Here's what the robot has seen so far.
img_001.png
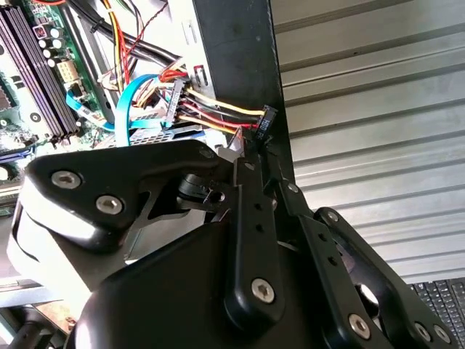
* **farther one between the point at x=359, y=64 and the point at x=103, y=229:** point at x=359, y=64
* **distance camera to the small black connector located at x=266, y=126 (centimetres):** 15
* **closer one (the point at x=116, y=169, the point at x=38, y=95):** point at x=116, y=169
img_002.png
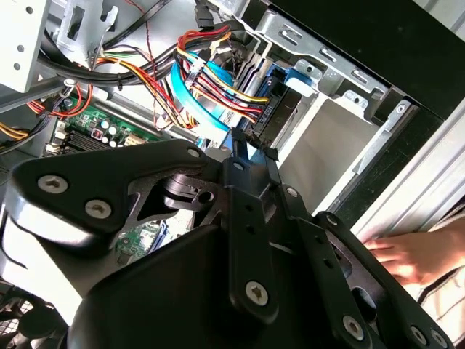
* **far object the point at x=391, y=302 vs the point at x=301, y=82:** point at x=301, y=82
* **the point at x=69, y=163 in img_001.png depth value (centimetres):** 8
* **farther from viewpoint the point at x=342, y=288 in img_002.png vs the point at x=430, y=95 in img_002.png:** point at x=430, y=95 in img_002.png
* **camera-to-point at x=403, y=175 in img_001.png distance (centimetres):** 37
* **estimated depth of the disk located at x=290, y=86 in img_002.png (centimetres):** 17
